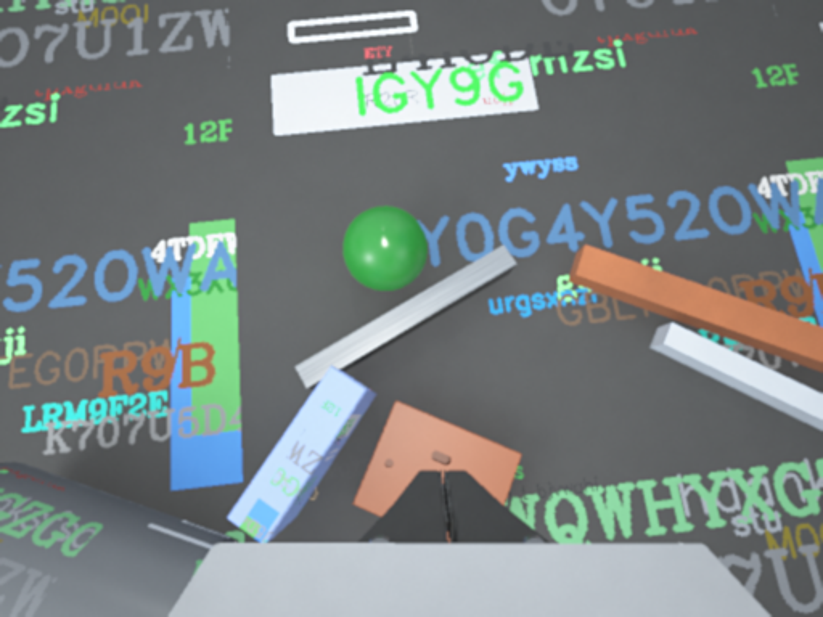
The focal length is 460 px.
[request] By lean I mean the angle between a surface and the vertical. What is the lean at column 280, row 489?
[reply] 90°
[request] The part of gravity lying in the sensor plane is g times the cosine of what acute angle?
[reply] 77°
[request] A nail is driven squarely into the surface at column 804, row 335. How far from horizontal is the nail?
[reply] 90°
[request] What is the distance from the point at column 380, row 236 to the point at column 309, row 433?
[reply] 9.1 cm
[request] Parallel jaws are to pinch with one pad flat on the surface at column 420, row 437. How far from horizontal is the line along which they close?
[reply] 90°
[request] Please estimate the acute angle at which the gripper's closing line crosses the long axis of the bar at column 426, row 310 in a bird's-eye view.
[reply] 31°
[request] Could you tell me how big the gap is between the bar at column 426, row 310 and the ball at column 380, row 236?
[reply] 0.7 cm
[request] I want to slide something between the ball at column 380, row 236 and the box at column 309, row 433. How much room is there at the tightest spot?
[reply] 4.4 cm
